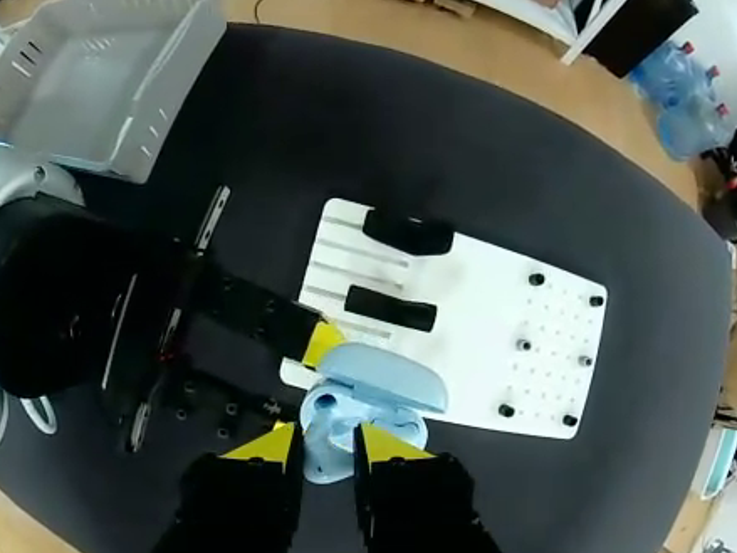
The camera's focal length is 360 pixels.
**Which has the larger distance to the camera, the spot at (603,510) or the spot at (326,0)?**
Farther: the spot at (326,0)

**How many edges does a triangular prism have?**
A triangular prism has nine edges.

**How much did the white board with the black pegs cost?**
The photo can't show what the board cost, so I can't tell.

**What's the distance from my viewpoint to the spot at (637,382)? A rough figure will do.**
Close to 12 in.

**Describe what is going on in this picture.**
Black grippers with yellow tips are around an open light blue case on a dark table, beside a white board with black pegs and a gray plastic basket.

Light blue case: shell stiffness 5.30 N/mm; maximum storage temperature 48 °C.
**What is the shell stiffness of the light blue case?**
The shell stiffness of the light blue case is 5.30 N/mm.

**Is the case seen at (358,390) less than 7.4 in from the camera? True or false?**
True.

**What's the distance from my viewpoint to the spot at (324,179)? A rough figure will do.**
Depth: 12 in.

